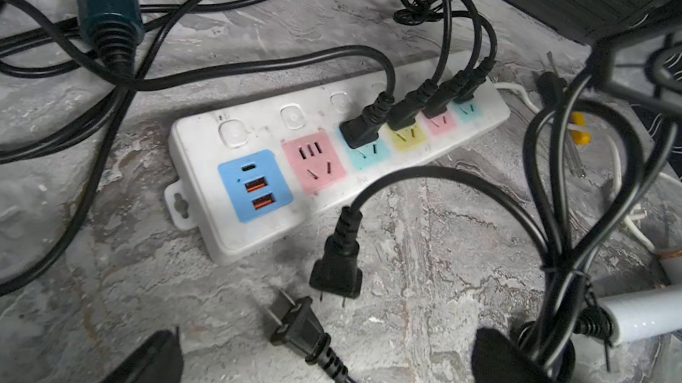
Q: Project the fingertip-to-loose black plug at (297, 328) vector onto the approach axis: how long is it, in millimeters? Number only.
A: 64
Q: How much farther forward along the tool axis is the white power strip at (249, 231) than the fingertips, in millimeters? Number only.
A: 84
Q: Check whether the loose black plug at (297, 328) lies right of the TCP.
A: no
Q: Looking at the image, does the white power strip at (249, 231) sit to the right of the end effector?
A: no
